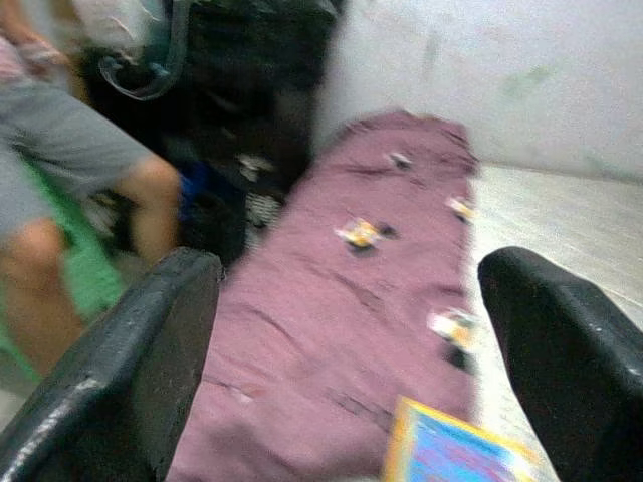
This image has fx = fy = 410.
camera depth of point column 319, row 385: 0.484 m
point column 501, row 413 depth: 0.535 m
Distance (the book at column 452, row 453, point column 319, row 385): 0.163 m
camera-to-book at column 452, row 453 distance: 0.455 m
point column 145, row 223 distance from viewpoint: 1.042 m
